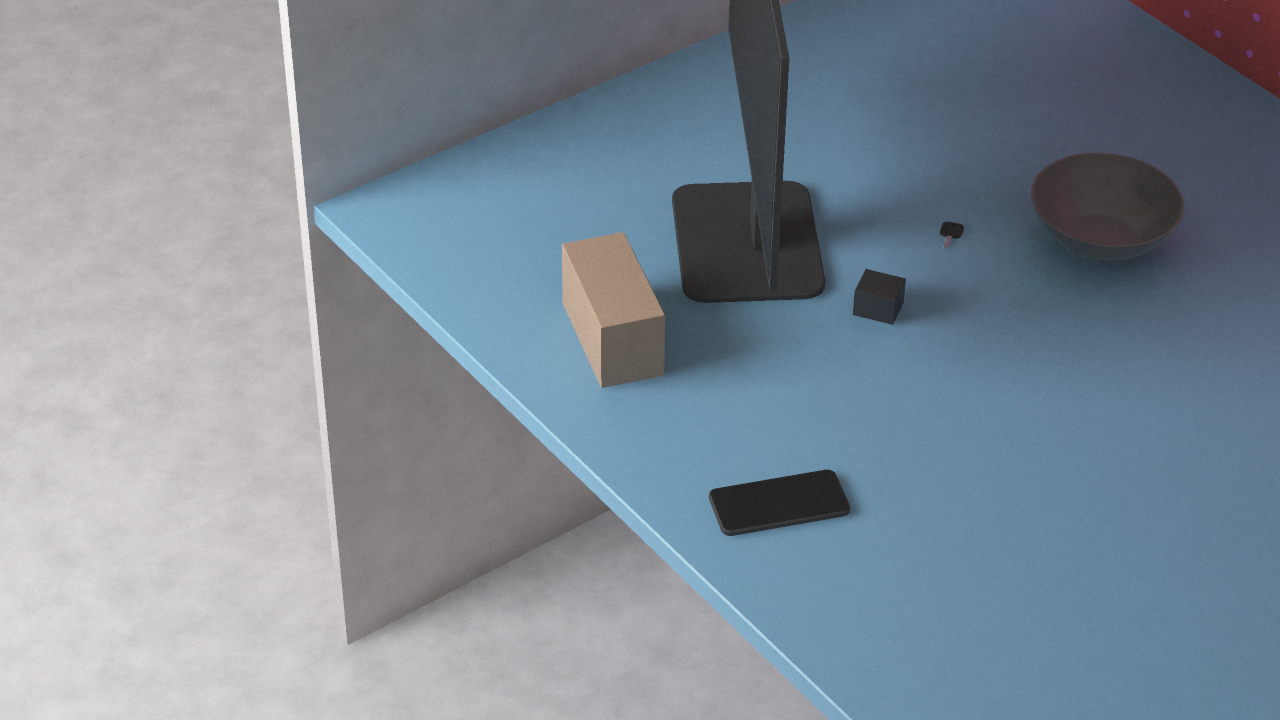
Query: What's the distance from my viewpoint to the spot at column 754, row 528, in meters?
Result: about 2.89 m
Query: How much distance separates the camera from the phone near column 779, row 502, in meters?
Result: about 2.92 m
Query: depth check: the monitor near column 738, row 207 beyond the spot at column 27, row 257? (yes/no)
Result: no
